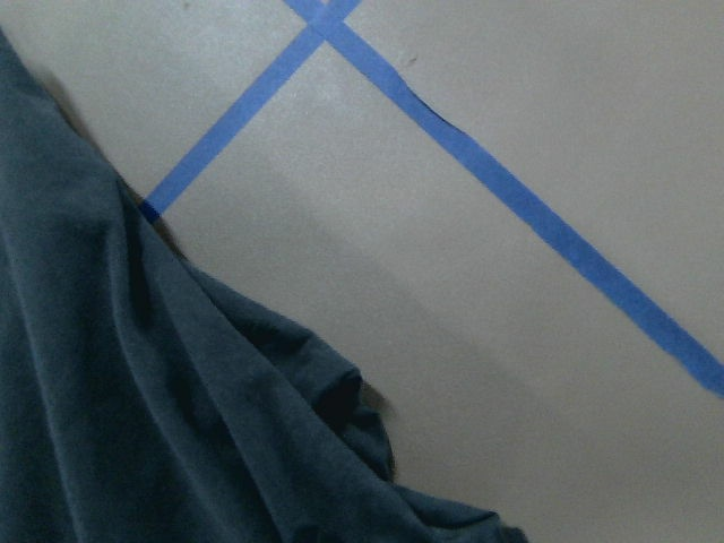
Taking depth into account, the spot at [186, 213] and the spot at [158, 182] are 18 millimetres apart.
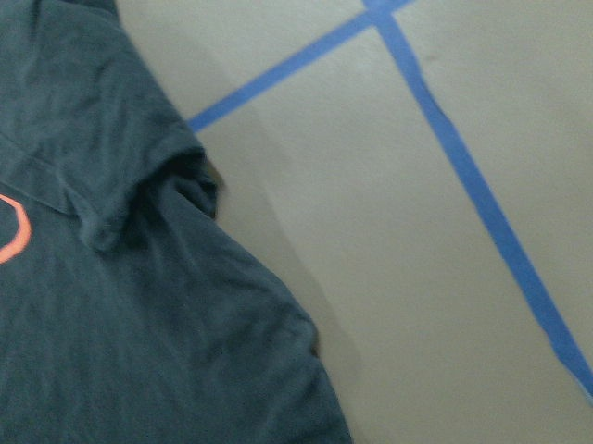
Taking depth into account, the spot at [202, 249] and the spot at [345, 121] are 103 millimetres apart.
